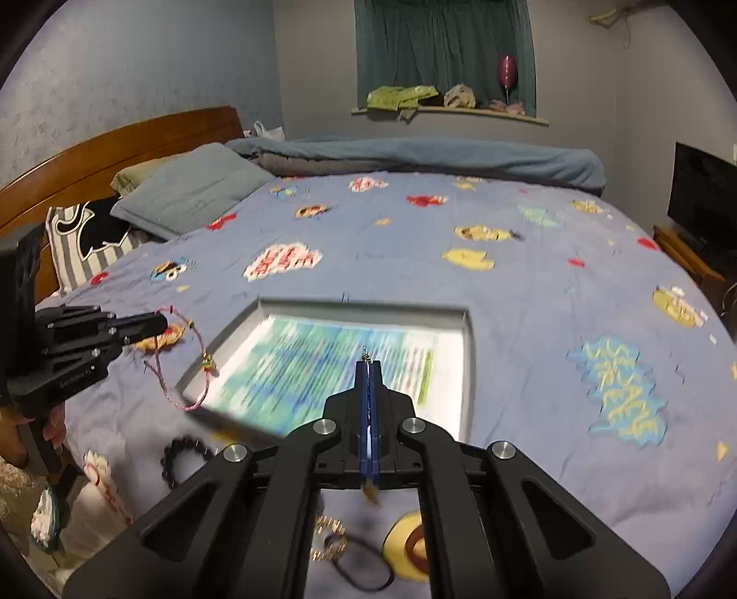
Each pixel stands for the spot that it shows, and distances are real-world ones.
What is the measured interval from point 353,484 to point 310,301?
1.037 feet

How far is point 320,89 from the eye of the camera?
1.90 metres

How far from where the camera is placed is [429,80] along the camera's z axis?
2049mm

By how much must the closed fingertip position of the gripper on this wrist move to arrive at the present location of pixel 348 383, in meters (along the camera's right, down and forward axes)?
(-0.018, 0.048, 0.159)

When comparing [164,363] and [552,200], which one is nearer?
[164,363]

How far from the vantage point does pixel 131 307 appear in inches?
18.45

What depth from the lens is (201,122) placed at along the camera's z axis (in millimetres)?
1232

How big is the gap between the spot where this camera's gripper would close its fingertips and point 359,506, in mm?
137

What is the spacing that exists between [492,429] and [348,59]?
8.480ft

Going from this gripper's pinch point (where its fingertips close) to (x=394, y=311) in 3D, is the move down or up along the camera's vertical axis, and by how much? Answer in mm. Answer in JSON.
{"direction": "up", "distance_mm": 26}

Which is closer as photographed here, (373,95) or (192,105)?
(192,105)

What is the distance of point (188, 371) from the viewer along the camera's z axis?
0.28 m

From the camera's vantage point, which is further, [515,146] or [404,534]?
[515,146]

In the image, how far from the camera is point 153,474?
20.3cm

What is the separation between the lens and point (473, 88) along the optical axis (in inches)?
78.00

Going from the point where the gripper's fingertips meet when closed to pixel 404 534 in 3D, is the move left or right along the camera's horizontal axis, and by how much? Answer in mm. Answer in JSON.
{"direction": "right", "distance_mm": 29}

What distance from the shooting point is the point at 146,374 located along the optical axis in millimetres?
306

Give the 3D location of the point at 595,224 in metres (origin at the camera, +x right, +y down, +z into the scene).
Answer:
(0.657, -0.222, 0.586)

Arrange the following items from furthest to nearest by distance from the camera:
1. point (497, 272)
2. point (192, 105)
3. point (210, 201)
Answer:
point (192, 105) > point (210, 201) > point (497, 272)

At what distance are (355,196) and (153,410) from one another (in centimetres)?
80.7

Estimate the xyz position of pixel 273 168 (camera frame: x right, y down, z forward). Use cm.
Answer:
(-45.0, -66.1, 124.1)

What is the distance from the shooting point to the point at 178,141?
111.0cm

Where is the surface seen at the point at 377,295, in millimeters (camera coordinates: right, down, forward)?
(19, -11, 422)

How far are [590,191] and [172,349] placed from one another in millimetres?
1447

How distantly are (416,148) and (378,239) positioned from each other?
29.57 inches

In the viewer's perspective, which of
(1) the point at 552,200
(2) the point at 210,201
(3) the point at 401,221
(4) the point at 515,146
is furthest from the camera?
(4) the point at 515,146

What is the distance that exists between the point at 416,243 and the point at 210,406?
0.47 m
